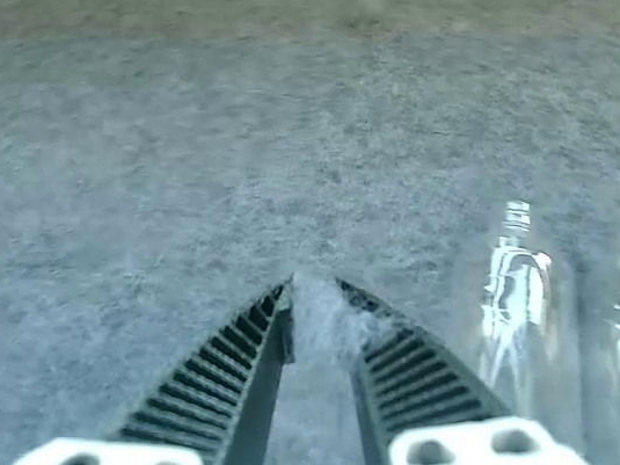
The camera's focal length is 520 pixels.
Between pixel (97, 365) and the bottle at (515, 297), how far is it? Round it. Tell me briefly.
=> Around 0.16 m.
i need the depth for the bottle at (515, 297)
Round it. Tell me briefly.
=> Depth: 0.20 m.
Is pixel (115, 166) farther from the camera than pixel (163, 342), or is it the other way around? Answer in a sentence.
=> My answer is pixel (115, 166).
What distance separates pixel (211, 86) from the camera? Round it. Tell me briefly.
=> Somewhere near 0.29 m.
